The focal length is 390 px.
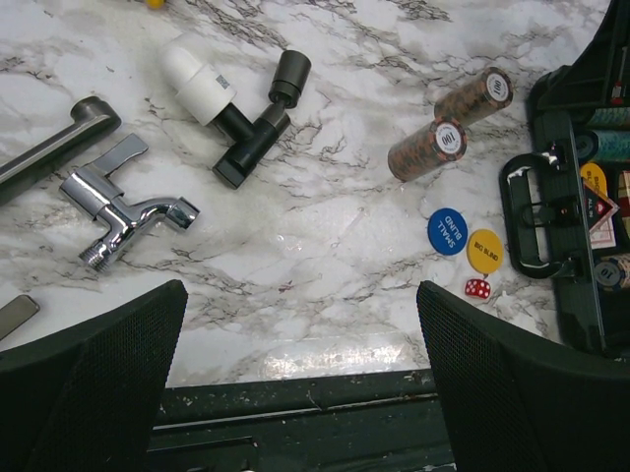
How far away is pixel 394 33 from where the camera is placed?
398 mm

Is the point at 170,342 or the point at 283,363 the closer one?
the point at 170,342

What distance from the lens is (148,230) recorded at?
0.956ft

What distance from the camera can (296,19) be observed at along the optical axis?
35.7 centimetres

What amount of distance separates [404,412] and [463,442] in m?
0.276

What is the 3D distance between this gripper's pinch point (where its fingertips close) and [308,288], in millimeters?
187

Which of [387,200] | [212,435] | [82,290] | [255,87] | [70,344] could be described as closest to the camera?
[70,344]

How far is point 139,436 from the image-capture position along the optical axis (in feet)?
0.366

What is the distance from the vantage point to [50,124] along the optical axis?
274 millimetres

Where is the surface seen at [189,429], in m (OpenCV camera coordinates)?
(-0.098, 0.143, 0.291)

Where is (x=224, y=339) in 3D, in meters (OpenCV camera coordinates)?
(-0.074, 0.078, 0.305)

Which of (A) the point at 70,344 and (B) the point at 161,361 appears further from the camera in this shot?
(B) the point at 161,361

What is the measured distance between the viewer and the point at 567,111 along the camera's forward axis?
16.21 inches

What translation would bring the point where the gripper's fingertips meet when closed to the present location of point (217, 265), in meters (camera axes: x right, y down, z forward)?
(-0.074, 0.000, 0.159)

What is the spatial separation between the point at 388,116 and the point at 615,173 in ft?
1.020

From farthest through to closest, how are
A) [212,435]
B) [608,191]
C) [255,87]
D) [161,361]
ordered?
[608,191] > [255,87] > [212,435] > [161,361]

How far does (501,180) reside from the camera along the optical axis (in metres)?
0.433

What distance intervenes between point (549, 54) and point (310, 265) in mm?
426

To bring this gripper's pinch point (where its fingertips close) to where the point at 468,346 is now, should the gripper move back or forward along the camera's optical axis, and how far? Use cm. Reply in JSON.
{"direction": "back", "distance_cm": 4.6}

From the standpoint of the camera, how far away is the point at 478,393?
3.78 inches

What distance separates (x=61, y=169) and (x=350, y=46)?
277mm

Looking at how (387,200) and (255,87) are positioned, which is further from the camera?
(387,200)

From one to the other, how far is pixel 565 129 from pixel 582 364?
430mm

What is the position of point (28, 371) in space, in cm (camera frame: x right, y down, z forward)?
(-5.3, 2.4, 6.9)

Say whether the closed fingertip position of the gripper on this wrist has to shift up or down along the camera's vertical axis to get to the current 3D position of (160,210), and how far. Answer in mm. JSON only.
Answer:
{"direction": "up", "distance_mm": 41}

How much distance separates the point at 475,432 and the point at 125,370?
94mm

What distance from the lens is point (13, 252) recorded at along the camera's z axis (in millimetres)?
258
